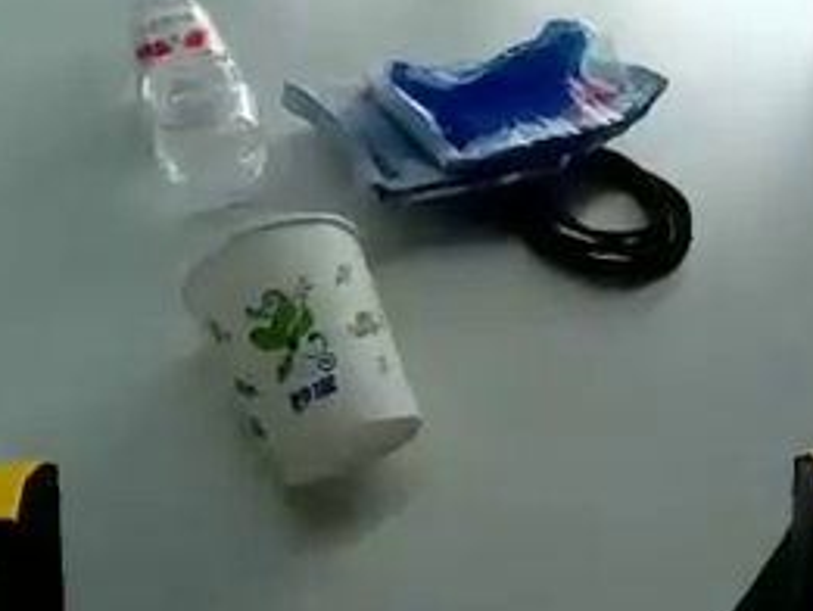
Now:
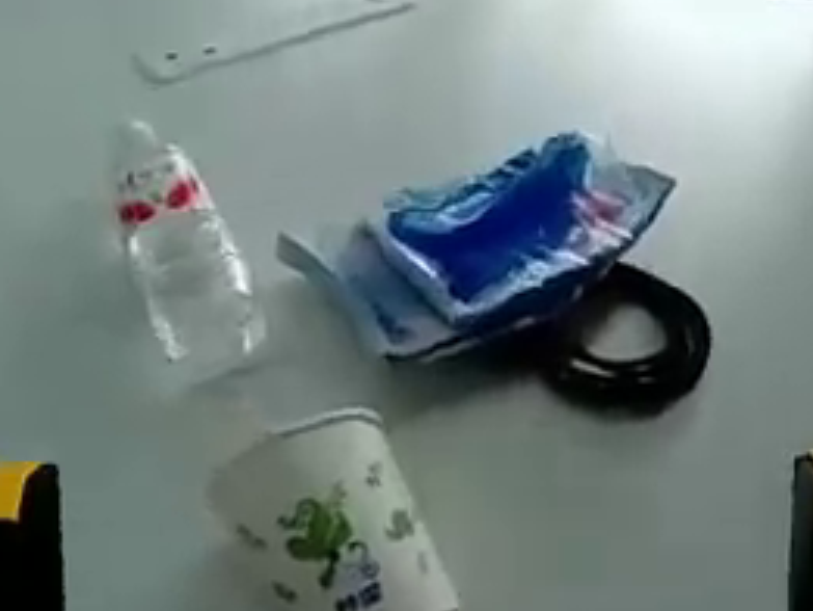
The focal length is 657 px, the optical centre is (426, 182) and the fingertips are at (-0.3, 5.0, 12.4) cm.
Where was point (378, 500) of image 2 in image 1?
[344, 298]
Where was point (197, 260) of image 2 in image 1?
[206, 92]
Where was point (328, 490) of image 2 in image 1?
[294, 283]
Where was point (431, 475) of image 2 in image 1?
[410, 306]
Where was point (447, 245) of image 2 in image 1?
[445, 101]
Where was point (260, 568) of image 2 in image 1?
[224, 365]
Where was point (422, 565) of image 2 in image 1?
[382, 367]
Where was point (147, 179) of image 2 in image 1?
[167, 24]
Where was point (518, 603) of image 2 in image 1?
[483, 439]
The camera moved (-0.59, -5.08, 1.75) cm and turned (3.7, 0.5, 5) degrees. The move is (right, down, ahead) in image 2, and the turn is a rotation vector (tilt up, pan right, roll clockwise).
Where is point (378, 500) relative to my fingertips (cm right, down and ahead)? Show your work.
Match in image 1: (344, 298)
Lens distortion: too large to triangulate
Depth by eye: about 20.0 cm
Right of the camera: about -1.6 cm
Down from the camera: about 10.6 cm
Offset = (right, down, depth) - fingertips = (-1.6, 10.6, 20.0) - (-0.3, 5.0, 12.4) = (-1.3, 5.6, 7.6) cm
Between the fingers? no
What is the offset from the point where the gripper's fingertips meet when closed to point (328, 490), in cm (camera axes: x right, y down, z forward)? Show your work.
Match in image 1: (294, 283)
Lens distortion: too large to triangulate
Depth by eye: about 19.8 cm
Right of the camera: about -3.2 cm
Down from the camera: about 10.2 cm
Offset = (right, down, depth) - fingertips = (-3.2, 10.2, 19.8) - (-0.3, 5.0, 12.4) = (-2.9, 5.2, 7.4) cm
Between the fingers? no
